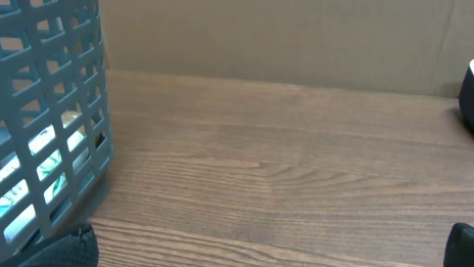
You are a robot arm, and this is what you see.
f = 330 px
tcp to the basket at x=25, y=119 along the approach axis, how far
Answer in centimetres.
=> 13.0 centimetres
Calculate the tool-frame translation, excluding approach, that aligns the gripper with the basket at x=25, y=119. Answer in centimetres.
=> left 16.3 centimetres; down 2.3 centimetres
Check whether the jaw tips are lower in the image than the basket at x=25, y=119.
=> yes
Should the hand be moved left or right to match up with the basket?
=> left
